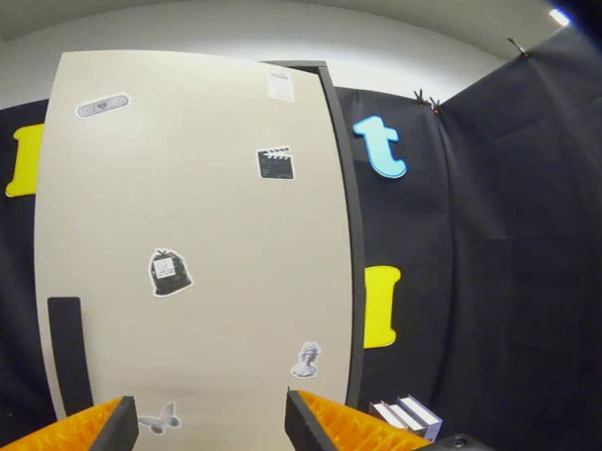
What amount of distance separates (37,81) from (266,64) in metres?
1.167

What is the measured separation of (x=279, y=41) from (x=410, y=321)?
1.293m

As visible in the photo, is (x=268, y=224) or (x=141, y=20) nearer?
(x=268, y=224)

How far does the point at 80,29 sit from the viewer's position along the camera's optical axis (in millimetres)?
946

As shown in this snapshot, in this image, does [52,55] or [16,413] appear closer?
[16,413]

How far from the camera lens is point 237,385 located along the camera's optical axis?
12.04 inches

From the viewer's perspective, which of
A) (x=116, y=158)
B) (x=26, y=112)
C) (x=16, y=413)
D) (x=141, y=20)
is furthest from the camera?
(x=141, y=20)

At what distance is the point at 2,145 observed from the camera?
2.265 ft

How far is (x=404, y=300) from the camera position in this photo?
3.058 ft

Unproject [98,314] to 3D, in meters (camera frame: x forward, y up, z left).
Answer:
(0.257, -0.101, 0.199)

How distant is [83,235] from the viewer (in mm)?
264

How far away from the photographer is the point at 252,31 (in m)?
1.147

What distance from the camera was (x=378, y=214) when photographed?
96.5 centimetres

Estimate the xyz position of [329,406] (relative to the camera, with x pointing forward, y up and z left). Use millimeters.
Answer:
(121, -90, -19)

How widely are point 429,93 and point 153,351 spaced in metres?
1.446

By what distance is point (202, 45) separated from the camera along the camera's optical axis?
41.79 inches

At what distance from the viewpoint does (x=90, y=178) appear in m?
0.275

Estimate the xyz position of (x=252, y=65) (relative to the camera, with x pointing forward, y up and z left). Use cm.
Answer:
(38.2, 24.8, 4.7)

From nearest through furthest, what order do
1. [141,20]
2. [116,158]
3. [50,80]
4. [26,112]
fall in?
[116,158], [26,112], [50,80], [141,20]

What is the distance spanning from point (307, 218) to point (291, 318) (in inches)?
5.19

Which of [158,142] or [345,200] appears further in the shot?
[345,200]

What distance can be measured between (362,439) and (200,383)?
26.0 centimetres

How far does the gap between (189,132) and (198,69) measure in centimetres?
10.9
